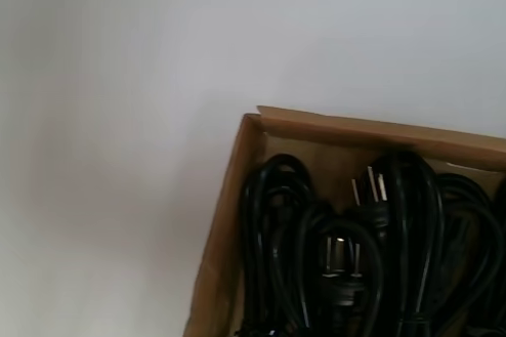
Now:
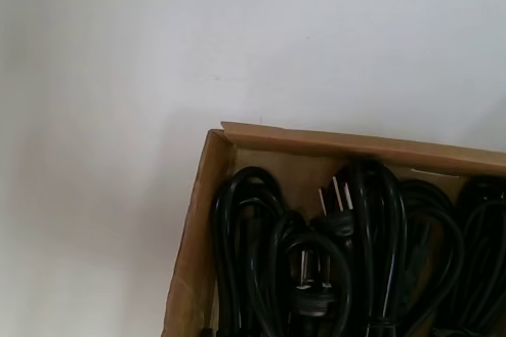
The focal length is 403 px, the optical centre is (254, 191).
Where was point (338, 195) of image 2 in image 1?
[373, 185]
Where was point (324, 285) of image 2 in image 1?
[353, 275]
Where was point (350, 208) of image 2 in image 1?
[384, 199]
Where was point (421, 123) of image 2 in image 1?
[459, 116]
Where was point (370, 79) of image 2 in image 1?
[407, 70]
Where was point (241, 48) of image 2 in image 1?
[275, 35]
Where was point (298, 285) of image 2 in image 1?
[325, 273]
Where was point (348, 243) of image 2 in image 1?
[382, 234]
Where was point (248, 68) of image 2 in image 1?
[282, 55]
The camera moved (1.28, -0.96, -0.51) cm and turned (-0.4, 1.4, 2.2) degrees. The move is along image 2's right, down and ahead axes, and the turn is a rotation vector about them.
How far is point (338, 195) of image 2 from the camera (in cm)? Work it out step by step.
In image 1: (373, 185)
Lens distortion: small
Without the rotation = (373, 185) rotated by (0.4, -1.4, -2.2) degrees = (362, 178)
Parallax in x = 362 - 338 = 24 px
Pixels from centre = 362 - 254 = 108 px
Depth = (focal length · move right - pixels from centre · move ahead) / parallax = (403 · 1.28 - 108 · (-0.51)) / 24 = (515.84 - (-55.08)) / 24 = 570.92 / 24 = 23.8 cm
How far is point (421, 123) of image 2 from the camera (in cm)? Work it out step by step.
In image 1: (459, 116)
Lens distortion: small
Without the rotation = (459, 116) rotated by (0.4, -1.4, -2.2) degrees = (444, 106)
Parallax in x = 444 - 421 = 23 px
Pixels from centre = 444 - 254 = 190 px
Depth = (focal length · move right - pixels from centre · move ahead) / parallax = (403 · 1.28 - 190 · (-0.51)) / 23 = (515.84 - (-96.9)) / 23 = 612.74 / 23 = 26.6 cm
